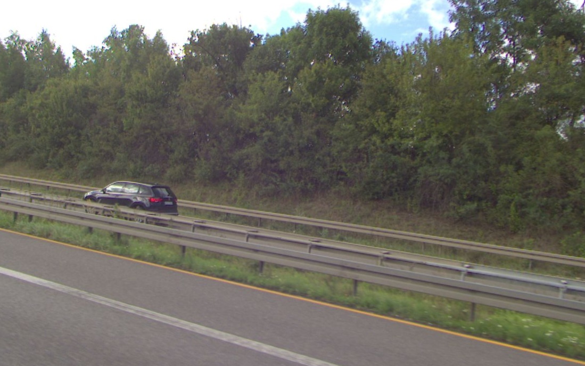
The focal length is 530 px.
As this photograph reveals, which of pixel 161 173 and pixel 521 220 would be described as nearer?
pixel 521 220

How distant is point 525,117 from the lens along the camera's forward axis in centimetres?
2753

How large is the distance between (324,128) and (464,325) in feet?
72.8

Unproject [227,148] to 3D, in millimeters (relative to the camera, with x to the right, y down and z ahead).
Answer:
(-3942, -1995, 31249)

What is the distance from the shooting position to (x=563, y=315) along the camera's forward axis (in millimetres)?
8023

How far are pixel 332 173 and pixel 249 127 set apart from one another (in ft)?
20.2

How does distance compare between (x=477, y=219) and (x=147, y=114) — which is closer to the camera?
(x=477, y=219)

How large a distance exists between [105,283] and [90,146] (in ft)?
99.6

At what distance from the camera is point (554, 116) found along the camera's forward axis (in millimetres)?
27208

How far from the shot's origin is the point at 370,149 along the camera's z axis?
27.9 meters

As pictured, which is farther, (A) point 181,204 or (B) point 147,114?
(B) point 147,114

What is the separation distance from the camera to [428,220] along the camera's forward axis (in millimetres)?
25085

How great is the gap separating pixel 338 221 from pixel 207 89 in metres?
15.1

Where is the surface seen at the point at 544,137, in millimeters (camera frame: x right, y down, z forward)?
(11119, -1934, 24704)

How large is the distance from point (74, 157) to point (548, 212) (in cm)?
2926

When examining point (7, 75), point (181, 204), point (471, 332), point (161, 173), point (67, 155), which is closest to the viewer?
point (471, 332)

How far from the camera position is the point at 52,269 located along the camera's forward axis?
8.21 meters

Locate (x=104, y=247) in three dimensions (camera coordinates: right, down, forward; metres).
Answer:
(-4.43, 1.45, 11.91)

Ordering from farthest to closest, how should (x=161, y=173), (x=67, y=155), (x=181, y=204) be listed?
(x=67, y=155) > (x=161, y=173) > (x=181, y=204)

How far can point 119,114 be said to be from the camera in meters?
36.5

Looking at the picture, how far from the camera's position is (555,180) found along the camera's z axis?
78.5 ft

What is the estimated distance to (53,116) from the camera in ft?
125

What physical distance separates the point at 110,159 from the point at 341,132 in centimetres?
1632
